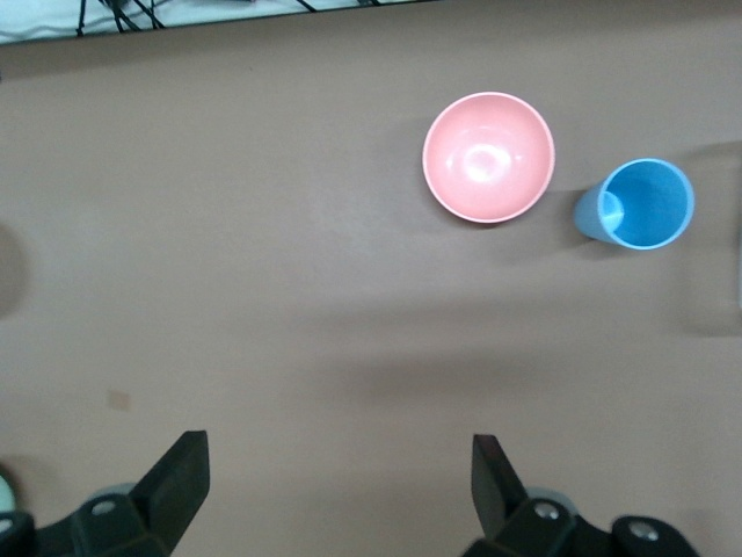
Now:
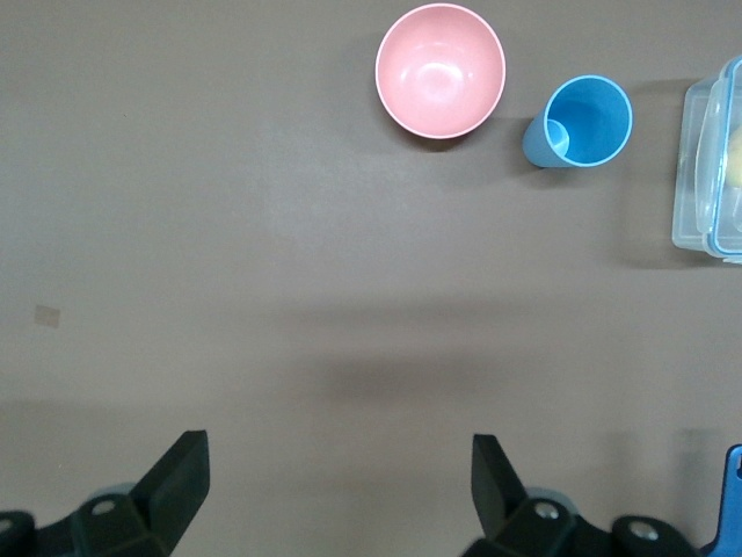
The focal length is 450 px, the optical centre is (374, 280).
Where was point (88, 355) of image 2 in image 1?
[156, 436]
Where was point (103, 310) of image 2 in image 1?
[169, 393]
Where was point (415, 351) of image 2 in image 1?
[473, 427]
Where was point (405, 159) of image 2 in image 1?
[454, 238]
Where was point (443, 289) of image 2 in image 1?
[499, 365]
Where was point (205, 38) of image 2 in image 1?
[258, 134]
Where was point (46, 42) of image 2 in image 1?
[116, 148]
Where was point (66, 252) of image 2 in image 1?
[134, 339]
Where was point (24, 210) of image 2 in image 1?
[97, 301]
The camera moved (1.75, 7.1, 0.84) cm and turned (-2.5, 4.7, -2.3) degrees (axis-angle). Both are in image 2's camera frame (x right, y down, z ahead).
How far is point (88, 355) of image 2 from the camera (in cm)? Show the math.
Match in image 1: (156, 436)
Lens distortion: small
With the camera's turn undone = (156, 436) rotated by (2.5, -4.7, 2.3) degrees = (106, 411)
Disparity in y = 411 - 355 = 56 px
Pixels from centre = 411 - 280 = 131 px
Depth = (focal length * move down - pixels from centre * move ahead) / disparity = (450 * 7.1 - 131 * 0.84) / 56 = (3195 - 110.04) / 56 = 3084.96 / 56 = 55.1 cm
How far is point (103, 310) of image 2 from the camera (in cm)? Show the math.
Match in image 1: (169, 393)
Lens distortion: small
With the camera's turn undone = (169, 393) rotated by (2.5, -4.7, 2.3) degrees = (121, 367)
Disparity in y = 367 - 310 = 57 px
Pixels from centre = 367 - 280 = 87 px
Depth = (focal length * move down - pixels from centre * move ahead) / disparity = (450 * 7.1 - 87 * 0.84) / 57 = (3195 - 73.08) / 57 = 3121.92 / 57 = 54.8 cm
